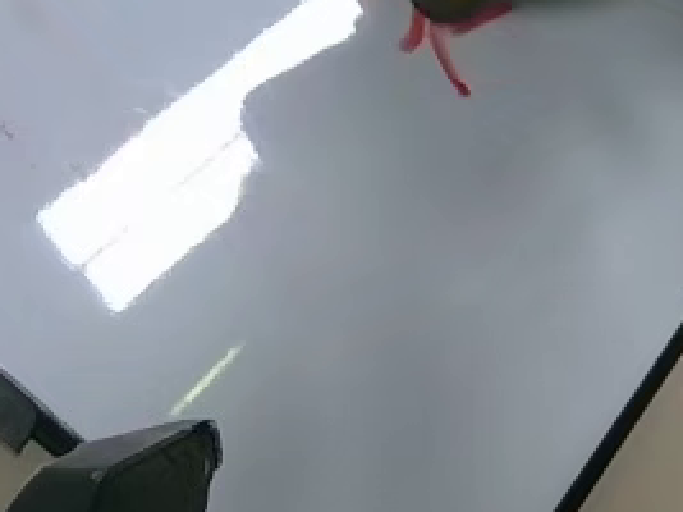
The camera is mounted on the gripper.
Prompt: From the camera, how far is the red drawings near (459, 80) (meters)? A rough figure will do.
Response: 0.23 m from the camera.

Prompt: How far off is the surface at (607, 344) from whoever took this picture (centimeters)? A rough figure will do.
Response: Its depth is about 22 cm.

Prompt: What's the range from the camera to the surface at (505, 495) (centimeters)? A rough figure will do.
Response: 20 cm from the camera.

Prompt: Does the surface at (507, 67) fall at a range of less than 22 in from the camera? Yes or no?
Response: yes

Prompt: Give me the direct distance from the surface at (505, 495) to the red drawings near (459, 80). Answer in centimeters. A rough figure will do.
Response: Looks like 9 cm.

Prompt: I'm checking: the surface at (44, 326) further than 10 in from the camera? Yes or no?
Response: no

